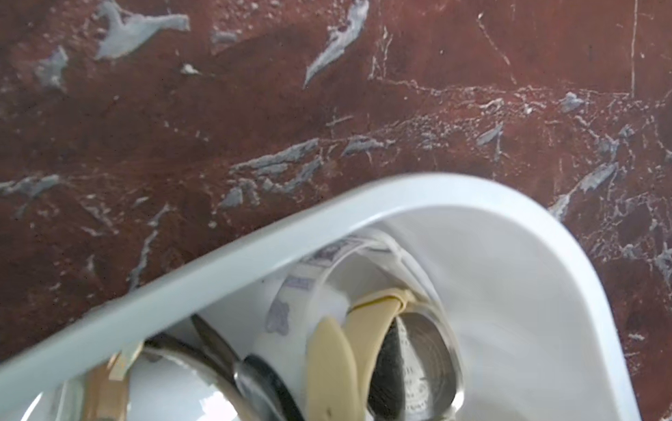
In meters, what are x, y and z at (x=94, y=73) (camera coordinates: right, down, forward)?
(-0.065, -0.035, 0.122)

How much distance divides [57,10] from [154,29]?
0.024 m

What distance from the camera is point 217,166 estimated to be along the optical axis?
13.6cm

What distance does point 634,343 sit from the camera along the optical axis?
20.7 cm

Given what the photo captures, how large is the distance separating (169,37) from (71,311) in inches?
2.97

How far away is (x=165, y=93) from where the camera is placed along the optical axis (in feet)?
0.422

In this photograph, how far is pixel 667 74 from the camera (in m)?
0.199

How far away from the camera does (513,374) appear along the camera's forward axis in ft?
0.479

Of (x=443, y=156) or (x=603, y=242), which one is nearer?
(x=443, y=156)

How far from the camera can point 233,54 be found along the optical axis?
134mm

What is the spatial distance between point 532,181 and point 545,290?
0.074 m

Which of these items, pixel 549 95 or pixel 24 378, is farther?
pixel 549 95

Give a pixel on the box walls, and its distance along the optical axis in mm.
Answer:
[571, 287], 106 mm

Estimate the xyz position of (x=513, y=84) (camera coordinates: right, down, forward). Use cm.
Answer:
(6.7, -4.5, 17.0)

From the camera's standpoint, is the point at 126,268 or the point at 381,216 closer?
the point at 381,216

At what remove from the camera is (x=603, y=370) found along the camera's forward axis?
0.370ft

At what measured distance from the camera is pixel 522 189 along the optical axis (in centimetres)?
17.6

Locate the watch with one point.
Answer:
(423, 376)

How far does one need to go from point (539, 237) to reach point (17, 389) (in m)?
0.096
